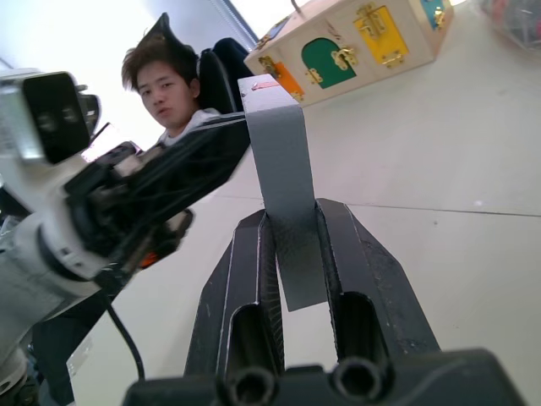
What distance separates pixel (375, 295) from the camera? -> Somewhere near 0.062 meters.
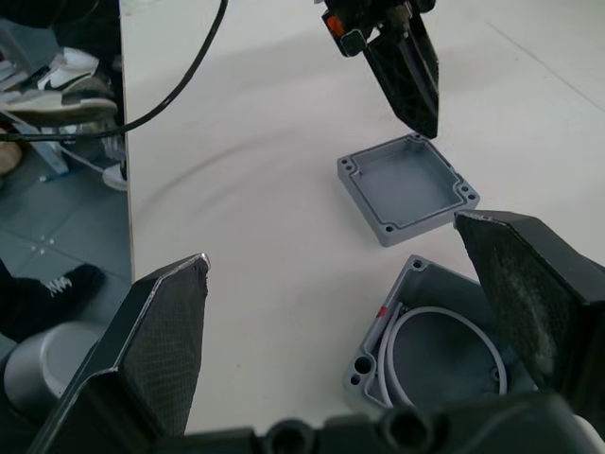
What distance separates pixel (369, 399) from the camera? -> Somewhere near 0.163 meters.
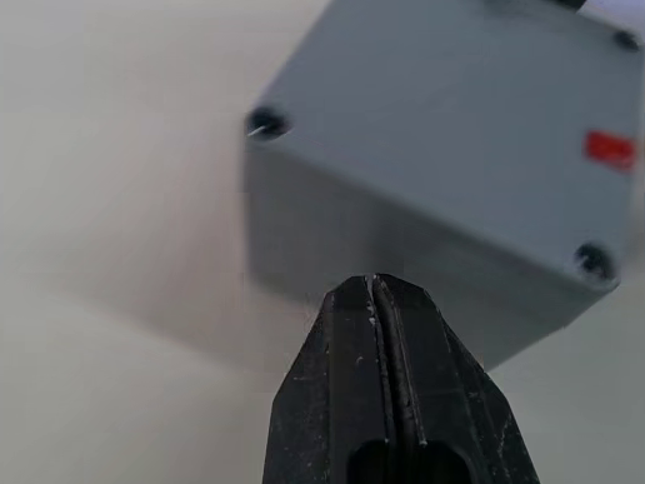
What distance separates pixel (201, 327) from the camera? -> Somewhere near 0.119 meters.
